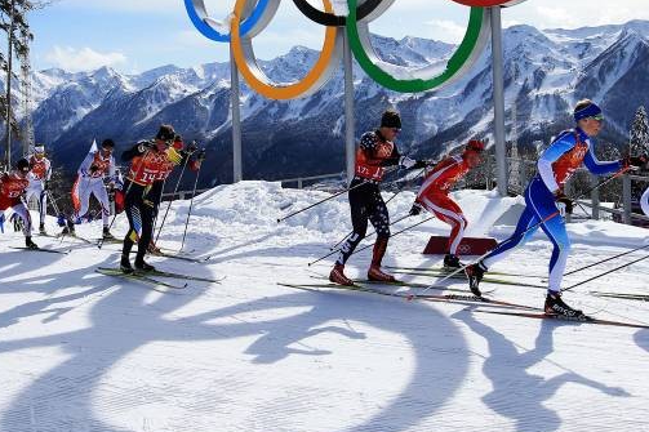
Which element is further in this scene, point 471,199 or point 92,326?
point 471,199

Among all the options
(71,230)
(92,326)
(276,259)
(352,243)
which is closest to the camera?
(92,326)

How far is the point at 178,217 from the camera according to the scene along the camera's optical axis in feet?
50.1

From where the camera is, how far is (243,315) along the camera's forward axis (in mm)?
6907

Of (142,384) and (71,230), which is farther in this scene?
(71,230)

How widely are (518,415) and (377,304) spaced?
3359 millimetres

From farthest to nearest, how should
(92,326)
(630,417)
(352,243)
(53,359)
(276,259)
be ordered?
1. (276,259)
2. (352,243)
3. (92,326)
4. (53,359)
5. (630,417)

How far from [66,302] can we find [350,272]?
12.3ft

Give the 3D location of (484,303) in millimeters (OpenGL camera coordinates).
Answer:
(1711, -916, -7391)

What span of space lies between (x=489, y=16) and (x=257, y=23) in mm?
6367

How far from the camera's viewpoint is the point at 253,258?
419 inches

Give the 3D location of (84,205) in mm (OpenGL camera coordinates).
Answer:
(-4785, 224, -13210)

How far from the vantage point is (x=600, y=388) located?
4640 millimetres

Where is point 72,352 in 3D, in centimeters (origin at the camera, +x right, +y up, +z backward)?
(-202, -108, -545)

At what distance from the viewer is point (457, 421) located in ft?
13.4

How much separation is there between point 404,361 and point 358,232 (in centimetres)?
324

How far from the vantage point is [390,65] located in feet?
50.7

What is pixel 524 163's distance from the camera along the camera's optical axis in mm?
58635

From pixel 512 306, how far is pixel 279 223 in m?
7.38

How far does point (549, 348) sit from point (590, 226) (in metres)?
6.45

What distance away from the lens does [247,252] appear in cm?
1128

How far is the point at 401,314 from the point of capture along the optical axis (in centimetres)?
702

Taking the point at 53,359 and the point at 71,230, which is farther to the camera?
the point at 71,230
